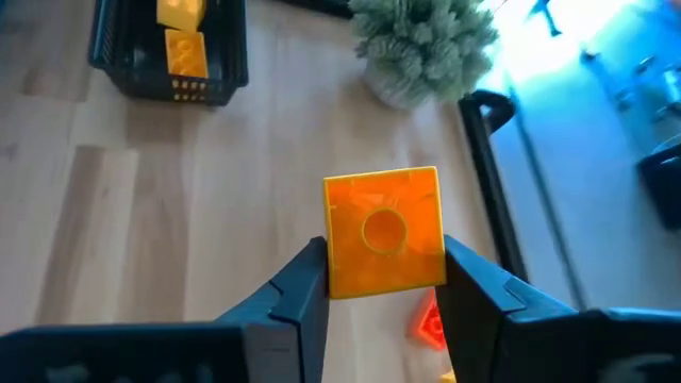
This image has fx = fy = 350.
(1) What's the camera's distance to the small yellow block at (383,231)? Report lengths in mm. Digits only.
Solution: 90
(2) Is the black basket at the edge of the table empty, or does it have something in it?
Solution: The black basket has blocks in it.
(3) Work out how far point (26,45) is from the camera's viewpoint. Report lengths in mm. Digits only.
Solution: 286
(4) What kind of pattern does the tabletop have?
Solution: Wood grain in light planks
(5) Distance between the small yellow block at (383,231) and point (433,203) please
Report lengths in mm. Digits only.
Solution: 15
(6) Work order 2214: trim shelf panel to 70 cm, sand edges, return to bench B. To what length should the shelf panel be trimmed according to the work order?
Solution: The shelf panel should be trimmed to 70 cm.
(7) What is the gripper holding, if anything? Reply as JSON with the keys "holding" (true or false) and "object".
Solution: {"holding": true, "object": "orange block"}
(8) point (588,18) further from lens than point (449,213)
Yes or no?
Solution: Yes
